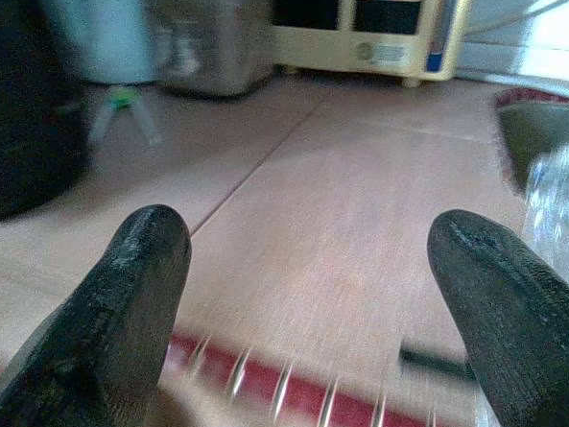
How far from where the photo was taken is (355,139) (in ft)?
1.157

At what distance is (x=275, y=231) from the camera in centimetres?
24.1

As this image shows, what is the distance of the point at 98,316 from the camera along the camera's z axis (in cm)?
6.2

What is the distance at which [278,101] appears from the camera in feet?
1.403

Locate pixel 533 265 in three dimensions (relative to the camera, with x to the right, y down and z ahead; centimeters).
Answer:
(4.7, 1.0, 7.2)

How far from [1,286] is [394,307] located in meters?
0.204

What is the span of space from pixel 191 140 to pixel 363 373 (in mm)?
253

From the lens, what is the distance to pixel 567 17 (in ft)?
1.618

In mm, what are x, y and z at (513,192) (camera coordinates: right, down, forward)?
(171, -16, 285)

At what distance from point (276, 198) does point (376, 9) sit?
26.8cm

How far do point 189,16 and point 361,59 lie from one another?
19.2 cm

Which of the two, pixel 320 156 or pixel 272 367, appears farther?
pixel 320 156

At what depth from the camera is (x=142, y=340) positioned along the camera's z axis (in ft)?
0.231

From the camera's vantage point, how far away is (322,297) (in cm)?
19.7

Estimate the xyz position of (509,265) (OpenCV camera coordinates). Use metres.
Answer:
(0.043, 0.010, 0.073)

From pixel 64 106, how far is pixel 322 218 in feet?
0.604

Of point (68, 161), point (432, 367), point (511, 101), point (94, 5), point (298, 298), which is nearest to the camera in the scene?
point (432, 367)

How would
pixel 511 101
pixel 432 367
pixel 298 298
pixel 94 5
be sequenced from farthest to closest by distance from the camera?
pixel 511 101, pixel 94 5, pixel 298 298, pixel 432 367

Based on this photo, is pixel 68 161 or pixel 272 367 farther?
pixel 68 161

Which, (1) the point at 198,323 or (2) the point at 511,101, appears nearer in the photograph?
(1) the point at 198,323

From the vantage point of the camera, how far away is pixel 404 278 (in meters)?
0.208

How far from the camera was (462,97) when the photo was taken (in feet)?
1.487
